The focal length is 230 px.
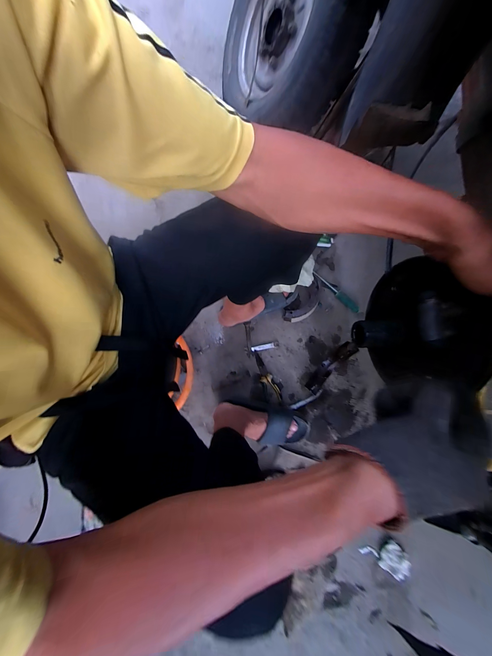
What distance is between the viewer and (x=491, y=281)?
242mm

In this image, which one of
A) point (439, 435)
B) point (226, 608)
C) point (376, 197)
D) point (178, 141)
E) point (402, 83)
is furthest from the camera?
point (402, 83)

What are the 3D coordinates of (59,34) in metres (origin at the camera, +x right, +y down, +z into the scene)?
(-0.110, -0.174, 0.139)

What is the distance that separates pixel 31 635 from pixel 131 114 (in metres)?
0.37

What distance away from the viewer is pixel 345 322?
797 mm

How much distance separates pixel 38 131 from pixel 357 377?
0.86 m

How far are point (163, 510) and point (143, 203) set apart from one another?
3.145 ft

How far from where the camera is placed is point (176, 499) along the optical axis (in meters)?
0.23

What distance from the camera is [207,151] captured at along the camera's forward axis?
226 millimetres

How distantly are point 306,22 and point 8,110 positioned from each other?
0.85m

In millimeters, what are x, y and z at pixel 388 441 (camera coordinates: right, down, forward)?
(110, 88, 182)

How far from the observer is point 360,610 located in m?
0.66

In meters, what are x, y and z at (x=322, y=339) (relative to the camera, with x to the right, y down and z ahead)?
(0.264, 0.038, 0.807)

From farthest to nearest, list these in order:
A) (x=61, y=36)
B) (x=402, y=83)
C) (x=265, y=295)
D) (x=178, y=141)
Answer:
(x=265, y=295) > (x=402, y=83) > (x=178, y=141) > (x=61, y=36)

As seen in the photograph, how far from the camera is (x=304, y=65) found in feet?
2.05

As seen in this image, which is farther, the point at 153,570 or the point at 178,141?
the point at 178,141

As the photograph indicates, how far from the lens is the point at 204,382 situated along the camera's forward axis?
758 mm

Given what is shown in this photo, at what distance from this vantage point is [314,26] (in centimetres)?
58.6

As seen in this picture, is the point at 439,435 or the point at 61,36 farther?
the point at 439,435

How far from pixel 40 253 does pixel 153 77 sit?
0.538ft

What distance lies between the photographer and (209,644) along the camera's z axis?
69.2 cm

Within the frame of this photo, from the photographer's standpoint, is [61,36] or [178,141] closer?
[61,36]

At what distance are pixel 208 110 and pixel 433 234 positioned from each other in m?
0.26
